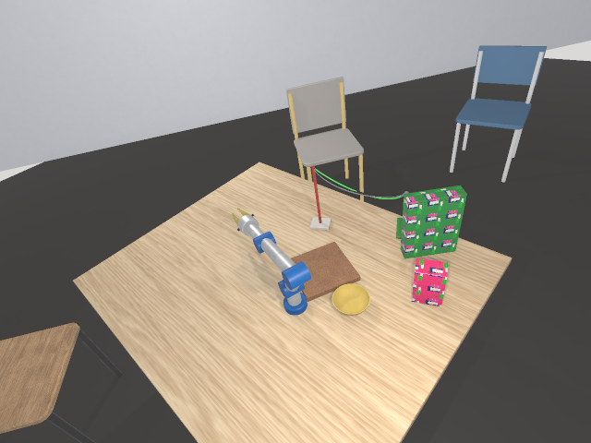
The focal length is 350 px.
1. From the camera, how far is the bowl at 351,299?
1.28 m
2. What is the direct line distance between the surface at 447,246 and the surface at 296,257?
0.60 m
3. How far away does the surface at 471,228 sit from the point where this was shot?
2.35 m
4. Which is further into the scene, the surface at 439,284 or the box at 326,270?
the box at 326,270
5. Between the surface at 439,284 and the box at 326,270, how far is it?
0.42 m
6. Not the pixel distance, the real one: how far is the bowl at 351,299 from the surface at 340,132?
1.72 m
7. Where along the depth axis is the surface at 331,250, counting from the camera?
1.46 m
